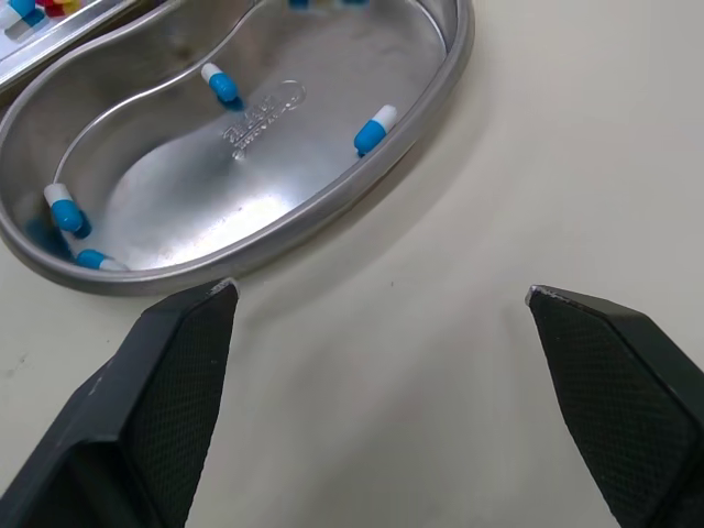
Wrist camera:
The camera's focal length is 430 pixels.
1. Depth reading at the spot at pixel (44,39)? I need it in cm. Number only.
15.6
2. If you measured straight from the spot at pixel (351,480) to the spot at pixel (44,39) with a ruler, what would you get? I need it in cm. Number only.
18.3
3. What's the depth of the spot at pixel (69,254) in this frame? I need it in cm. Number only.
14.3
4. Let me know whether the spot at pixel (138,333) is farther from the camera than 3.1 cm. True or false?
true
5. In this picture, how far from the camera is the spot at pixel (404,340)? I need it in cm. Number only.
12.3
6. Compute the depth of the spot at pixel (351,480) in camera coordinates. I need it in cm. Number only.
10.2
